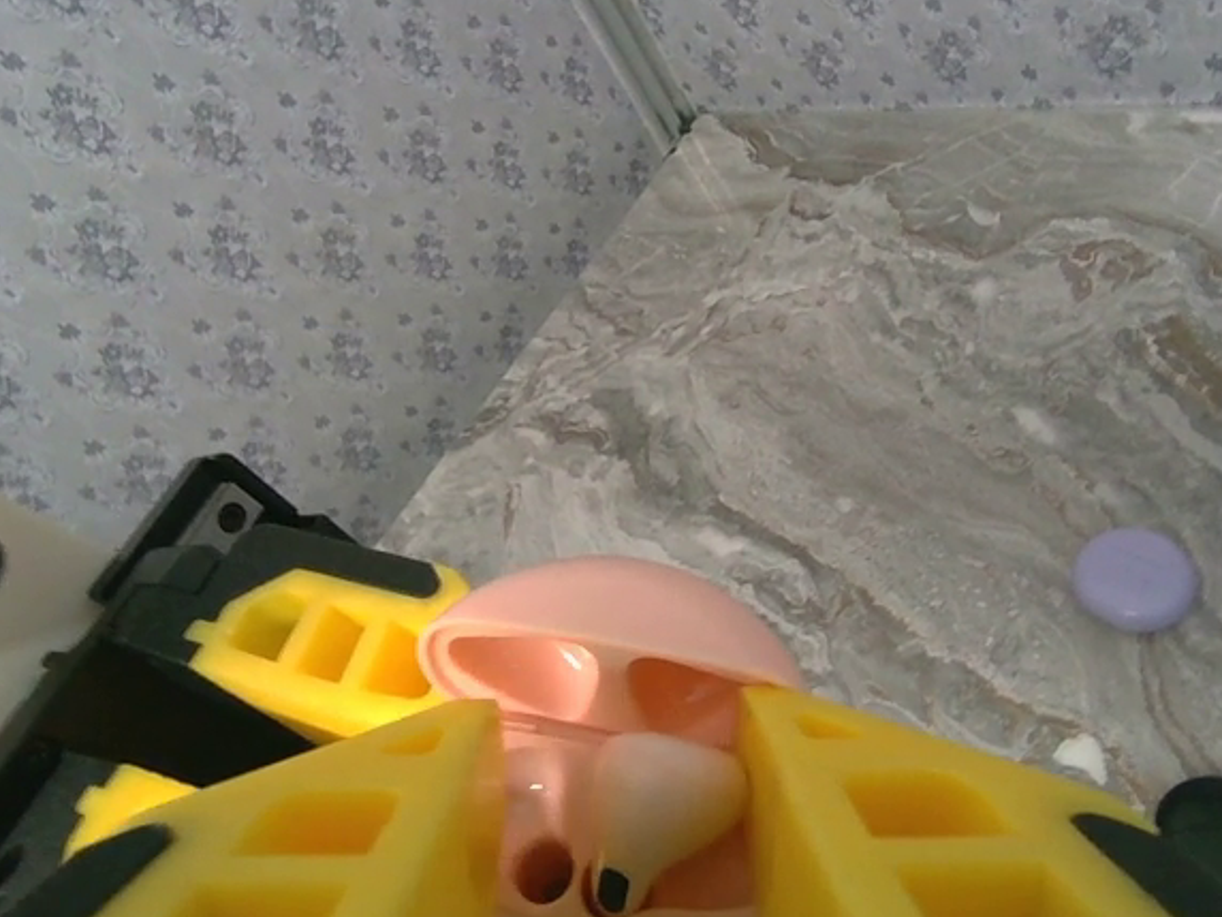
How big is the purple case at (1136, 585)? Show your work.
True size: about 4.9 cm
Opposite edges: (1136, 529), (1136, 633)
Size in the image = 633 - 529 = 104 px
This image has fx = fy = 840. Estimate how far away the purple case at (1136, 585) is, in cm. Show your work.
Depth = focal length * true size / size in the image = 840 * 4.9 / 104 = 39.6 cm
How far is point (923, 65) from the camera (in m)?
0.661
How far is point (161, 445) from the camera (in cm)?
63.9
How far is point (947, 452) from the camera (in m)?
0.486
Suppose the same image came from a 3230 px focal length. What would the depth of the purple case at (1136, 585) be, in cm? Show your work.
Depth = focal length * true size / size in the image = 3230 * 4.9 / 104 = 152.2 cm
